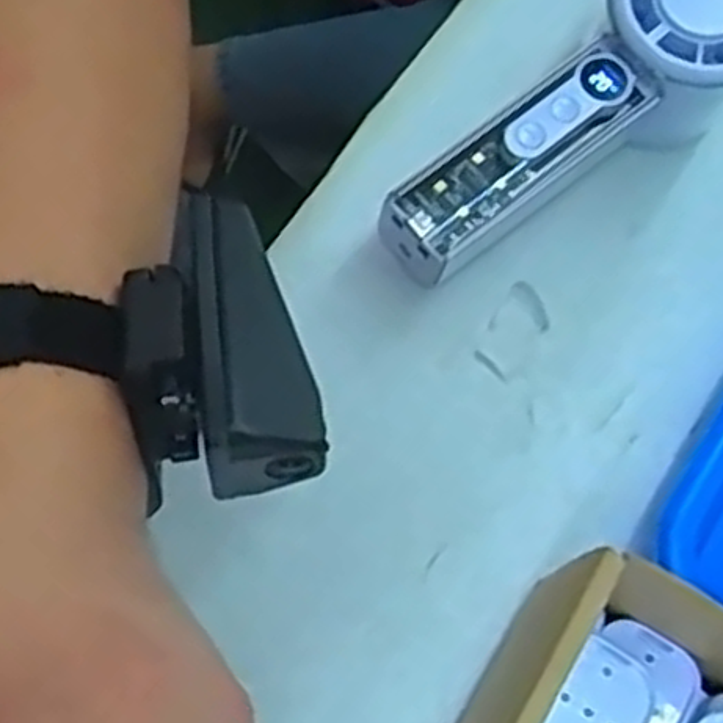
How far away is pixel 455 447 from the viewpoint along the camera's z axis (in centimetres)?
36.7

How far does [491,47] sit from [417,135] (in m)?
0.050

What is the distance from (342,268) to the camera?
15.01 inches

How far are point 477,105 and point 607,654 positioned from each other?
0.192 metres

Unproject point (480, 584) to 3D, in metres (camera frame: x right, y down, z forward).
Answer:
(0.036, 0.067, 0.354)

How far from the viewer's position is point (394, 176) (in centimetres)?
38.6

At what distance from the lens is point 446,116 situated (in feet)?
1.306

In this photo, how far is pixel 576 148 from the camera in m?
0.366

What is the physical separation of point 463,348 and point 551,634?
10.6 cm

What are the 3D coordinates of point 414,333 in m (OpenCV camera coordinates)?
(0.018, -0.010, 0.379)

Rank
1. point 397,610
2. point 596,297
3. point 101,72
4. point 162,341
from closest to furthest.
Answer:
point 162,341
point 101,72
point 397,610
point 596,297

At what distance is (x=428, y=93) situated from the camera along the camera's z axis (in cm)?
40.7

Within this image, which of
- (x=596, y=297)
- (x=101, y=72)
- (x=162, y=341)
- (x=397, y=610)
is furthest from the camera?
(x=596, y=297)

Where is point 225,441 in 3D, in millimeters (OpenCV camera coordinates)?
(-30, 17, 248)

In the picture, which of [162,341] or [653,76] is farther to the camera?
[653,76]

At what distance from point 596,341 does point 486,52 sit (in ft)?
0.381

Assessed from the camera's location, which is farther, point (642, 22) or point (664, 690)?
point (642, 22)

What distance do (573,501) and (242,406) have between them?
0.151 m

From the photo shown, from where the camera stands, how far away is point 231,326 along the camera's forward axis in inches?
10.22

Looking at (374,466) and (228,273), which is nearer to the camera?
(228,273)

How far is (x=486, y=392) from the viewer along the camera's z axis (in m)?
0.375

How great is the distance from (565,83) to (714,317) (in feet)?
0.328

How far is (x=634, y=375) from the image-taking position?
1.254 feet
